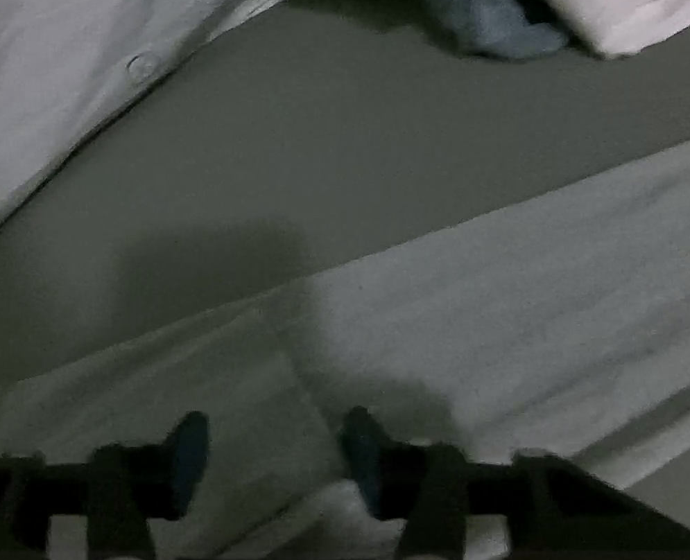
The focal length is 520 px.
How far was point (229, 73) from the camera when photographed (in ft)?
1.094

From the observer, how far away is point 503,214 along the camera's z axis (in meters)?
0.178

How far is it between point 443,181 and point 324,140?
73 millimetres

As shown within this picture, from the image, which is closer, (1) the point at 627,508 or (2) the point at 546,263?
(1) the point at 627,508

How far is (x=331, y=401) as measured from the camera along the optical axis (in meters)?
0.156

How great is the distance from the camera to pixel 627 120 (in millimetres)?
189

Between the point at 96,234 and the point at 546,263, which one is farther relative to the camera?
the point at 96,234

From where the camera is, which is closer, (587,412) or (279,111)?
(587,412)

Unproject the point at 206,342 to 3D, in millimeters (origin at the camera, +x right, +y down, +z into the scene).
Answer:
(-52, 23, 186)

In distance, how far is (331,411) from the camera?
0.505ft

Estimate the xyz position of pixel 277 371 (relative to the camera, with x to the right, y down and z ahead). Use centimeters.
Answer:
(-2.2, 3.0, 16.9)

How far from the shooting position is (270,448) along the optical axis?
152 mm

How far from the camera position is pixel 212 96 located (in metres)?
0.319

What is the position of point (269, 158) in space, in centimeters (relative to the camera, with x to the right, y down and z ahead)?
(-3.7, -6.1, 25.1)

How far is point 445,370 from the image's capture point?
0.493 feet

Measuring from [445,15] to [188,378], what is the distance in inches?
9.54

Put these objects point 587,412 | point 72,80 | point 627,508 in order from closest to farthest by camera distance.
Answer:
point 627,508 → point 587,412 → point 72,80

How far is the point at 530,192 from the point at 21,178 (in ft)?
1.232

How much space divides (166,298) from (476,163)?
5.54 inches

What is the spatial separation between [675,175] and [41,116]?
16.78 inches

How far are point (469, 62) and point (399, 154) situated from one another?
3.18 inches

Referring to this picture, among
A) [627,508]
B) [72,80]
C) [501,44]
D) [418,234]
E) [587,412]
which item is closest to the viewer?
[627,508]

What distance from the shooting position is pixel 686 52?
208 mm
